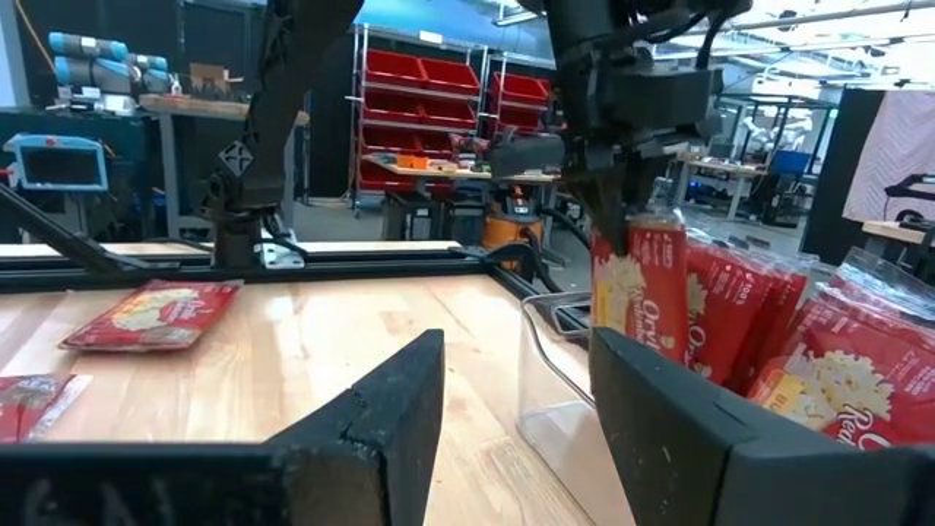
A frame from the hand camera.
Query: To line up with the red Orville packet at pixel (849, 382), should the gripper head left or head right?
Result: Right
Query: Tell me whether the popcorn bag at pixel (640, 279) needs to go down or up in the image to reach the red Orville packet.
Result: Down
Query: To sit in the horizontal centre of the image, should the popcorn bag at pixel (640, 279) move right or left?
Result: Left
